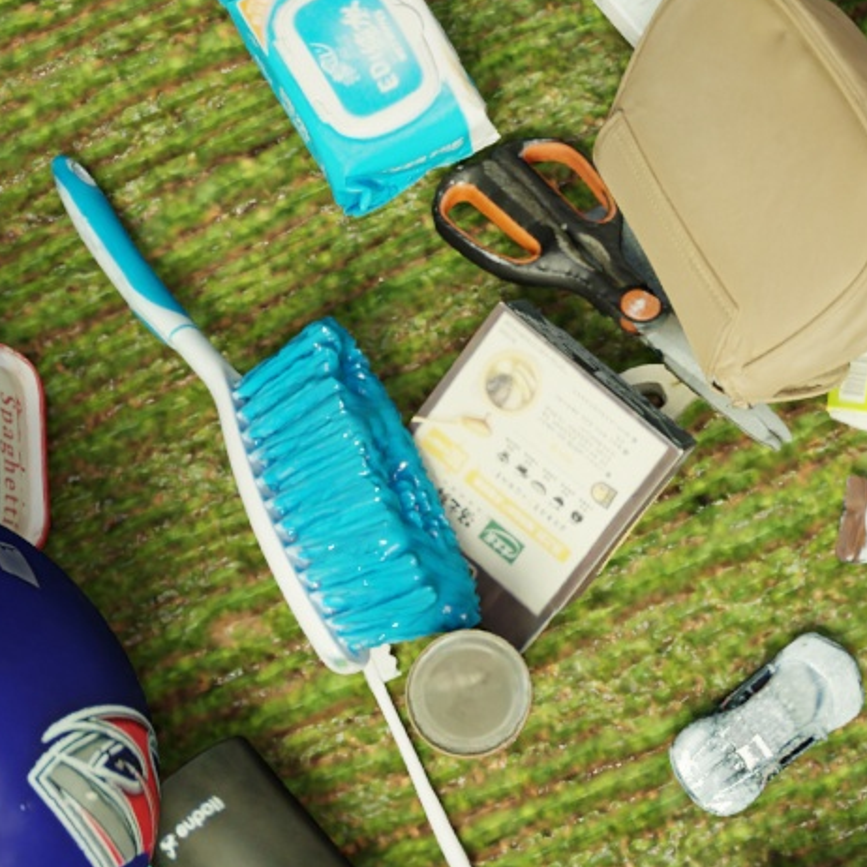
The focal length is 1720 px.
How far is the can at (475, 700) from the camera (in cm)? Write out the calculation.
Opposite edges: (468, 629), (468, 757)
Physical size across the view ≈ 5.7 cm
Apparent size = 757 - 629 = 128 px
Depth = focal length * physical size / apparent size = 1720 * 5.7 / 128 = 76.6 cm
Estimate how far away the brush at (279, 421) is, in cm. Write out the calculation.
Opposite edges: (70, 156), (364, 669)
Physical size across the view ≈ 27.8 cm
Apparent size = sqrt((364 - 70)^2 + (669 - 156)^2) = 591 px
Depth = focal length * physical size / apparent size = 1720 * 27.8 / 591 = 80.9 cm
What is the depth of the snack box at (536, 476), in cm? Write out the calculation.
Opposite edges: (657, 409), (485, 630)
Physical size across the view ≈ 13.4 cm
Apparent size = sqrt((657 - 485)^2 + (630 - 409)^2) = 280 px
Depth = focal length * physical size / apparent size = 1720 * 13.4 / 280 = 82.3 cm
